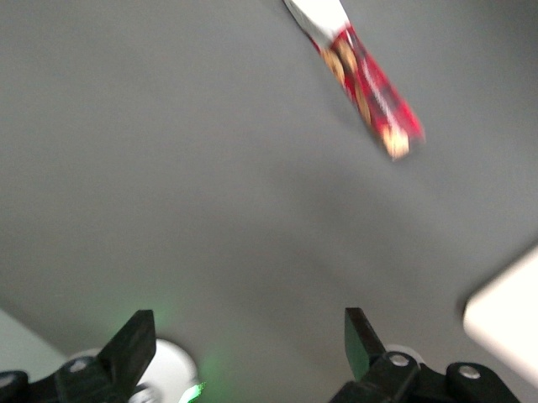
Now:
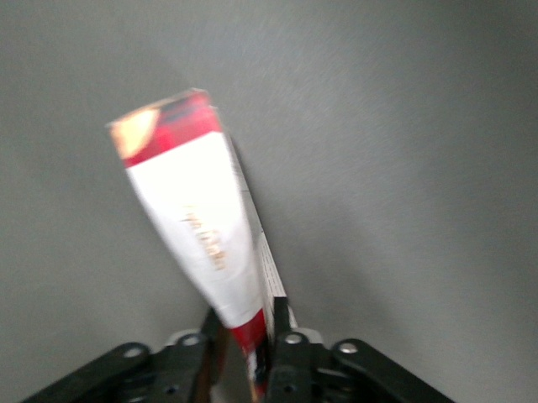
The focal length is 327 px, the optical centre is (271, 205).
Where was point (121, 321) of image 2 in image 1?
[276, 98]
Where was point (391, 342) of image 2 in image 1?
[420, 61]
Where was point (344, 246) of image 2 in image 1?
[384, 14]
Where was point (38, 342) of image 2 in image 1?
[238, 124]
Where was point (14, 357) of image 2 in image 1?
[229, 135]
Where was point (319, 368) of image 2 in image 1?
on the gripper
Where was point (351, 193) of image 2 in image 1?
out of view
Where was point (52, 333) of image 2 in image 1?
[243, 117]
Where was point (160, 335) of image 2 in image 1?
[297, 99]
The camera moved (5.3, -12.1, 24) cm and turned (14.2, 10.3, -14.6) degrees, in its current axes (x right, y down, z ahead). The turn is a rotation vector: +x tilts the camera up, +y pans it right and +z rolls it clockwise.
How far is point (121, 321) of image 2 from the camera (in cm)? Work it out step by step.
Match in image 1: (276, 98)
Lens distortion: small
Without the rotation = (276, 98) rotated by (-14.2, -10.3, 14.6) degrees = (234, 179)
Shift in y = 179 − 321 = -142 px
Pixels from centre = 179 − 205 = -26 px
Depth = (focal length × move down − pixels from centre × move ahead) / shift = (327 × (-12.1) − (-26) × 24) / (-142) = (-3956.7 − (-624)) / (-142) = -3332.7 / (-142) = 23.5 cm
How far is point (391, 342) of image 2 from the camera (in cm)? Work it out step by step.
Match in image 1: (420, 61)
Lens distortion: small
Without the rotation = (420, 61) rotated by (-14.2, -10.3, 14.6) degrees = (365, 185)
Shift in y = 185 − 342 = -157 px
Pixels from centre = 185 − 205 = -20 px
Depth = (focal length × move down − pixels from centre × move ahead) / shift = (327 × (-12.1) − (-20) × 24) / (-157) = (-3956.7 − (-480)) / (-157) = -3476.7 / (-157) = 22.1 cm
